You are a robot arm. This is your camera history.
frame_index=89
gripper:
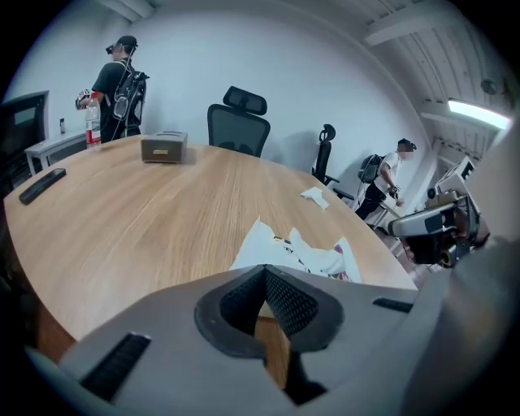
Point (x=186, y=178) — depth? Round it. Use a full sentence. The photo places point (x=186, y=178) at a depth of 10 inches.
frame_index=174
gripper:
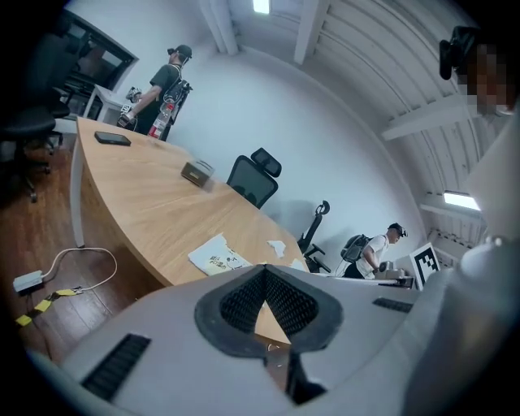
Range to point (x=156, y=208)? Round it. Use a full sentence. Point (x=156, y=208) is at a depth of 9 inches.
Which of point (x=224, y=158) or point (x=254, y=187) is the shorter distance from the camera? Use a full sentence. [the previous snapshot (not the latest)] In the comparison between point (x=224, y=158) and point (x=254, y=187), the closer to the camera is point (x=254, y=187).
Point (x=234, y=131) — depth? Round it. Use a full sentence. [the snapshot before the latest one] The depth of point (x=234, y=131) is 34 inches.
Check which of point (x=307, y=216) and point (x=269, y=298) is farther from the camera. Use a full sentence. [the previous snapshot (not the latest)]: Between point (x=307, y=216) and point (x=269, y=298), the one lying at greater depth is point (x=307, y=216).
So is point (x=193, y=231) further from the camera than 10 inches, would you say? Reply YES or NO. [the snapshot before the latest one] NO.
